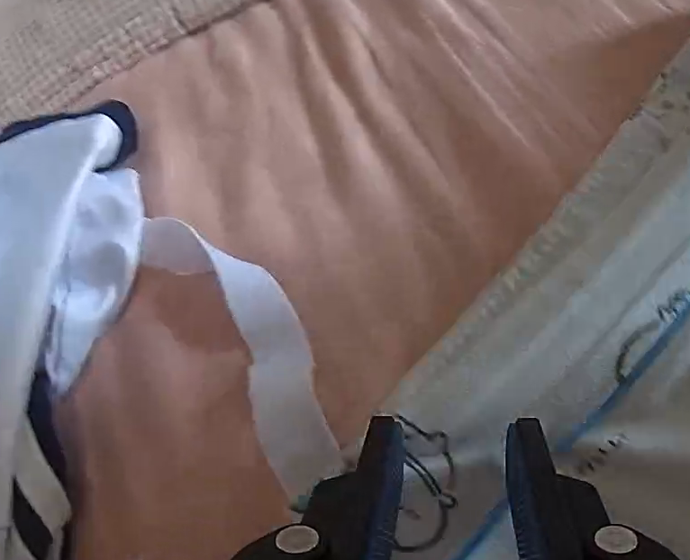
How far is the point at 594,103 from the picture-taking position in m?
0.158

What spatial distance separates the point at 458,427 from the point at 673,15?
0.581ft

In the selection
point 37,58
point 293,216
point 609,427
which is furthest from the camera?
point 37,58

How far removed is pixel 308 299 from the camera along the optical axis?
0.153 m

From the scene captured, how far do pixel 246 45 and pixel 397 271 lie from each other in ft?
0.485

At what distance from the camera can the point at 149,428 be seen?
145 millimetres

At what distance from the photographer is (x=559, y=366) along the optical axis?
4.80 inches

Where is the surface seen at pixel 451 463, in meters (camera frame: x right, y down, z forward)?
(0.023, 0.042, 0.120)

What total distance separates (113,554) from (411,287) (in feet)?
0.367

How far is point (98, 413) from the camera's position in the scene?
0.498ft

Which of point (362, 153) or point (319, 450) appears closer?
point (319, 450)

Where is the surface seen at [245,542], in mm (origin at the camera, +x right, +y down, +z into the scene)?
(-26, 62, 122)

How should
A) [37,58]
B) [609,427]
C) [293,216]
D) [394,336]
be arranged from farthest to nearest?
[37,58] → [293,216] → [394,336] → [609,427]

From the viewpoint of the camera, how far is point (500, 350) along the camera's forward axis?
12.9 cm

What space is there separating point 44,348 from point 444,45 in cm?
17.4

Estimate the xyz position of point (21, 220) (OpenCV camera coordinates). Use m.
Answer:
(-0.108, -0.019, 0.160)

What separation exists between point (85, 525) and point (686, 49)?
25.1 centimetres

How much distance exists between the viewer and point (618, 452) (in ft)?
0.354

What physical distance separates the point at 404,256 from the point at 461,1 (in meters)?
0.127

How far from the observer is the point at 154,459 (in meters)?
0.140

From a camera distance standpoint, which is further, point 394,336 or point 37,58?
point 37,58

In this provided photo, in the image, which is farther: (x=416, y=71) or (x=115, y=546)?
(x=416, y=71)

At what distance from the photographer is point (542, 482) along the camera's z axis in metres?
0.086
